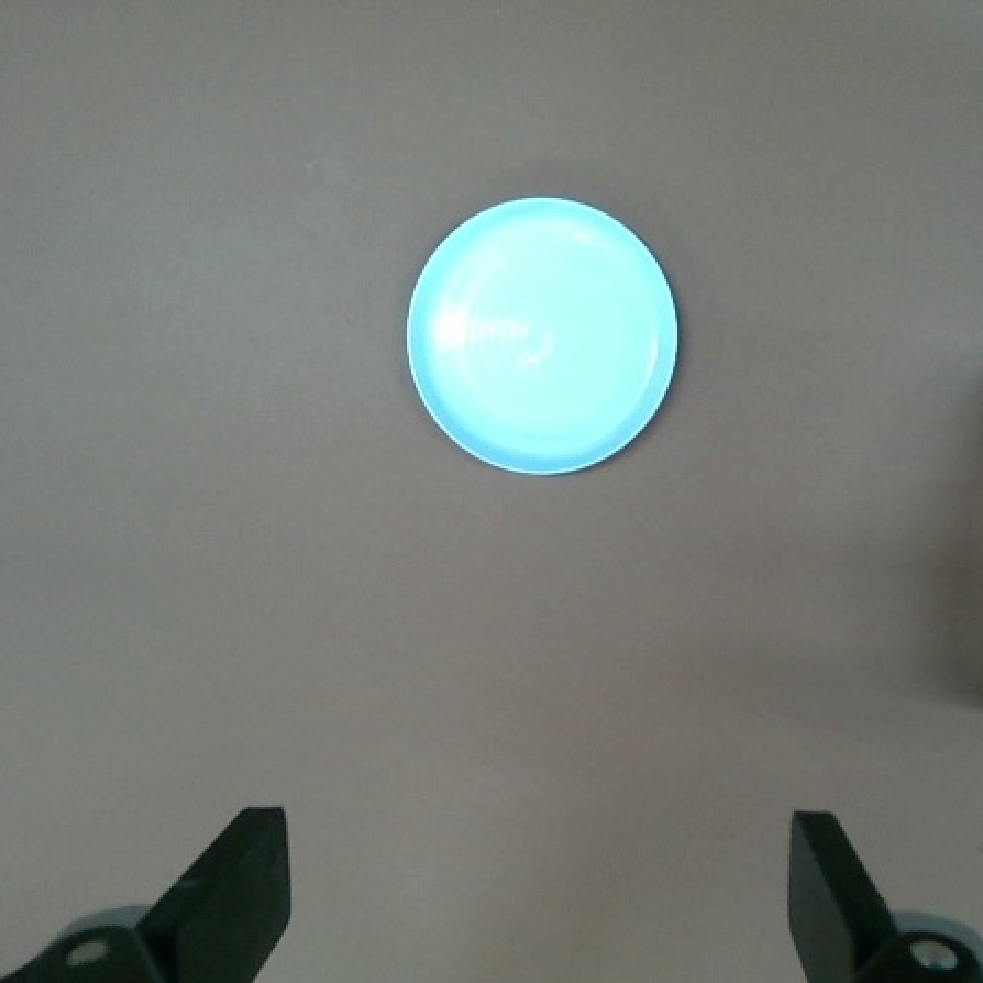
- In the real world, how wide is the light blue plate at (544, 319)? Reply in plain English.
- 0.184 metres or so.
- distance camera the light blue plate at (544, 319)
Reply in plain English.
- Depth: 0.590 metres.
